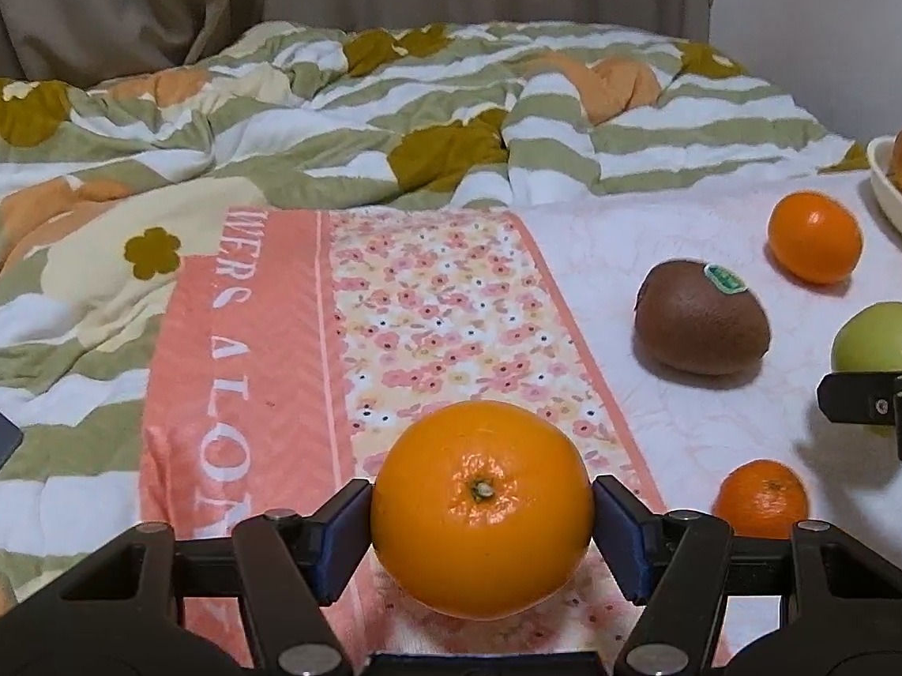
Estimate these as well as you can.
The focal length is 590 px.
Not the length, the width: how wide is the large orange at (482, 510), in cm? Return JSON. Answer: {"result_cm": 5.2}
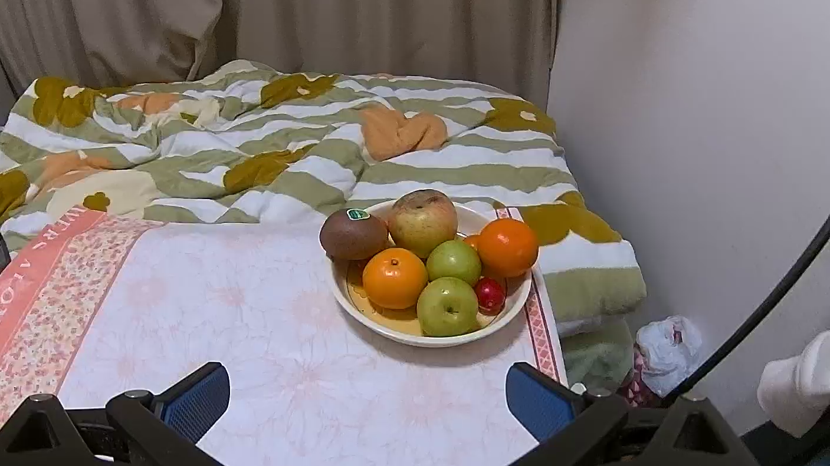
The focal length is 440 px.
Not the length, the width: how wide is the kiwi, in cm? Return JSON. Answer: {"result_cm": 6.3}
